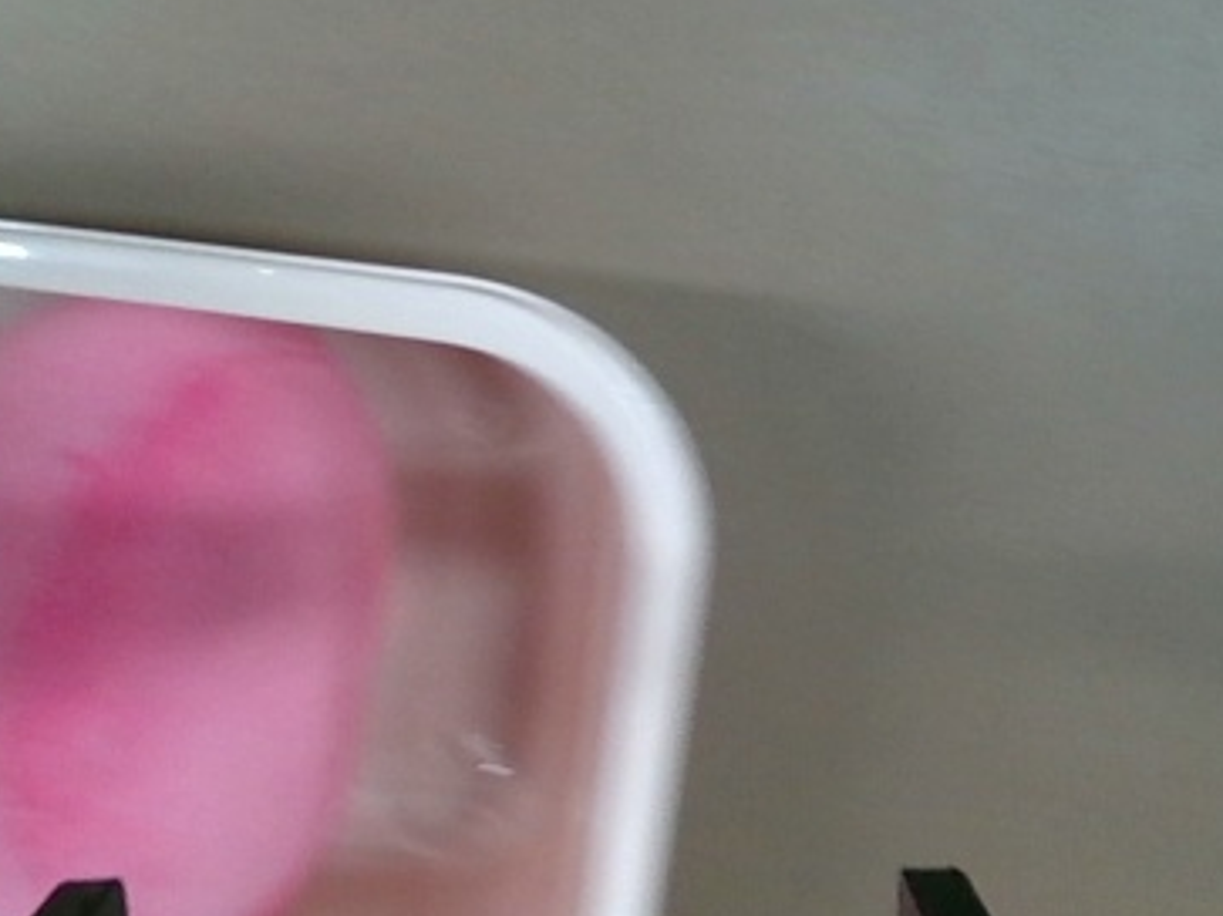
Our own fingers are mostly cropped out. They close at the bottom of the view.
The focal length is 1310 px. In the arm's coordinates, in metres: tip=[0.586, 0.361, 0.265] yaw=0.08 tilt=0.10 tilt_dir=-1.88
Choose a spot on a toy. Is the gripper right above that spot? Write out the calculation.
Toy: at (92, 658)
Going straight down, the gripper lands at: (593, 439)
Error right in the picture: about -0.105 m
Error up in the picture: about -0.016 m
Picture right, in the arm's axes = (cos(yaw), sin(yaw)) = (cos(0.08), sin(0.08)) = (0.997, 0.080)
Picture up, in the arm's axes = (-sin(yaw), cos(yaw)) = (-0.080, 0.997)
Move = error right * picture right + error up * picture up = -0.105 * (0.997, 0.080) + (-0.016) * (-0.080, 0.997) = (-0.103, -0.024) m
New position = tip + move = (0.586, 0.361) + (-0.103, -0.024) = (0.483, 0.337) m
Length of the move = sqrt((-0.103)^2 + (-0.024)^2) = 0.106 m
Lined up (within 0.02 m)? 0.106 >= 0.02, so no
